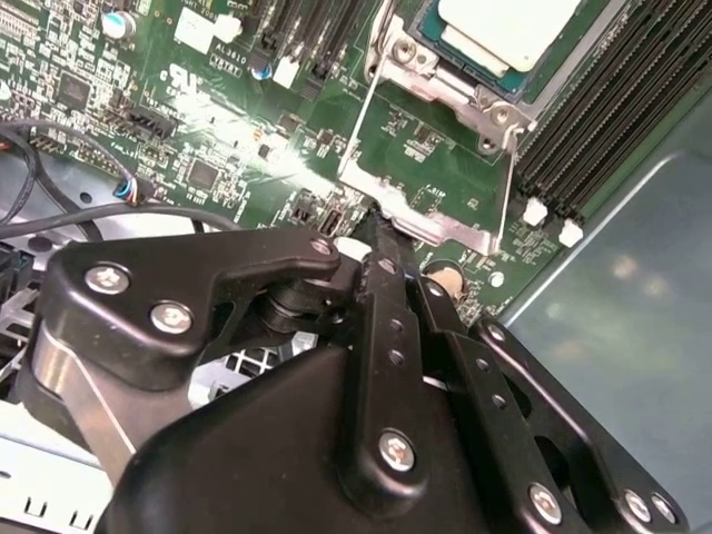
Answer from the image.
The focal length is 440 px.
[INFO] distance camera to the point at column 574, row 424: 9.7 centimeters
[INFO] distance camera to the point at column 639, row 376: 23.5 centimeters
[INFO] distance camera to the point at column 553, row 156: 18.5 centimeters
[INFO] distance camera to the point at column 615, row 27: 16.2 centimeters
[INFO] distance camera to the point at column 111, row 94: 17.7 centimeters
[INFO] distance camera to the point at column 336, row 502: 5.8 centimeters
